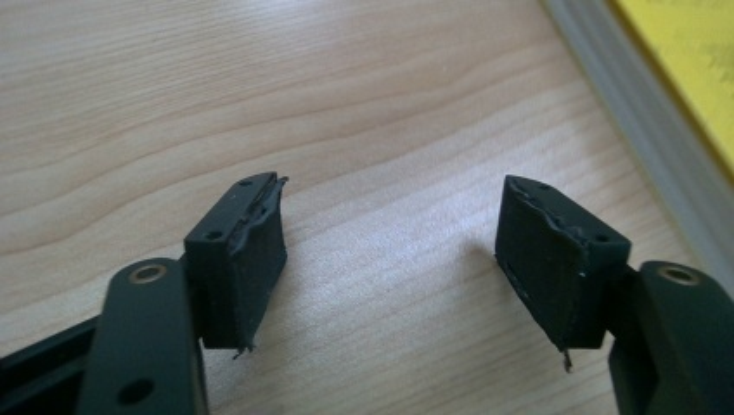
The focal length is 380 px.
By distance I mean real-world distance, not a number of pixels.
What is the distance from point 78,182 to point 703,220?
189 millimetres

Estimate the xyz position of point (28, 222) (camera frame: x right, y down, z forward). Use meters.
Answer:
(-0.098, 0.004, 0.108)

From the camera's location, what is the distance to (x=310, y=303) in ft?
0.33

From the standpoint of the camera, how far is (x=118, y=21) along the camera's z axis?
5.81 inches

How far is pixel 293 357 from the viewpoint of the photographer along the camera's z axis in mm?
95

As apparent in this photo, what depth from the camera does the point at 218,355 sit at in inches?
3.69

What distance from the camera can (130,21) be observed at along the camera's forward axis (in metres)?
0.15

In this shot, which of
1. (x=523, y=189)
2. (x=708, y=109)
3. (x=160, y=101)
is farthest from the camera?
(x=160, y=101)

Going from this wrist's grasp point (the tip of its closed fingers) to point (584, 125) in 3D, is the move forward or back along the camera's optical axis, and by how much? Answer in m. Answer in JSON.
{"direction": "forward", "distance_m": 0.021}

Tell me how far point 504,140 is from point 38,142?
153 mm

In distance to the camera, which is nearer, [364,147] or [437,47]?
[364,147]

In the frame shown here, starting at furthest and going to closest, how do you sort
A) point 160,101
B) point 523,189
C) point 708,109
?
1. point 160,101
2. point 708,109
3. point 523,189

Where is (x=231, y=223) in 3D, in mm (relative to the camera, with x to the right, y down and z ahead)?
(-26, 3, 71)

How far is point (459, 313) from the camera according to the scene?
10.2cm

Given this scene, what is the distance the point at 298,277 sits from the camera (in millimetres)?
104

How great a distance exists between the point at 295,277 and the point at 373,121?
0.197 feet

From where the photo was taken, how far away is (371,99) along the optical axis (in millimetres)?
135

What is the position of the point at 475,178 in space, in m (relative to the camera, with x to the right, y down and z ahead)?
(0.035, -0.009, 0.122)

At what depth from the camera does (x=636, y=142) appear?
0.420 feet

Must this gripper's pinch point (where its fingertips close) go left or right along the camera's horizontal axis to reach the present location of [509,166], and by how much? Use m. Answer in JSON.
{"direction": "right", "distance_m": 0.038}

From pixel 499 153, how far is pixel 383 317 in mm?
68

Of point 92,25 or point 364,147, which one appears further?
point 92,25

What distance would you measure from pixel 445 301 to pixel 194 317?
65 mm

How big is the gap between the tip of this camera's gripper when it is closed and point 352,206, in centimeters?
1.6

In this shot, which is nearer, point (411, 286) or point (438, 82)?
point (411, 286)

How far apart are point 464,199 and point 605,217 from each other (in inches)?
1.76

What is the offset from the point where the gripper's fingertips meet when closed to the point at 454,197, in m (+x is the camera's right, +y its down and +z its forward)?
(0.018, -0.011, 0.005)
